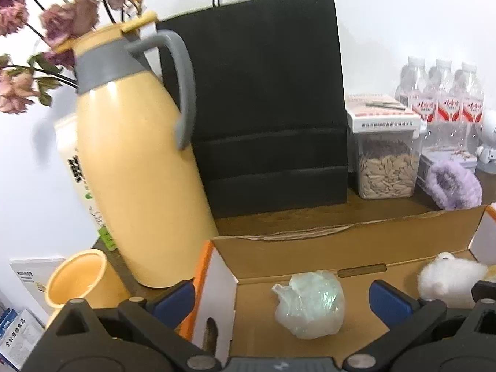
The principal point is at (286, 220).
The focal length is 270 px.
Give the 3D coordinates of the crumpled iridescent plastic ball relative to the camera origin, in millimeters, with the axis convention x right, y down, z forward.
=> (22, 79, 223)
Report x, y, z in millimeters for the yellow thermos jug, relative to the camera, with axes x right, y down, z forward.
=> (-149, -41, 252)
